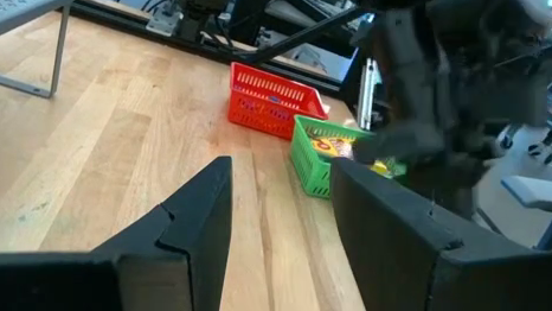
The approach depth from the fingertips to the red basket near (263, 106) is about 42.4 centimeters.
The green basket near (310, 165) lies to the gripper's right.
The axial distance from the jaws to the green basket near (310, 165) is 32.1 centimeters.
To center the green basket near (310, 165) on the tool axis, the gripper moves 6.7 centimeters to the right and 17.9 centimeters down.
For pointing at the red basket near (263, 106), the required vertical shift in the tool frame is down.
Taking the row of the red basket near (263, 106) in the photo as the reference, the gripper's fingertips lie below it.
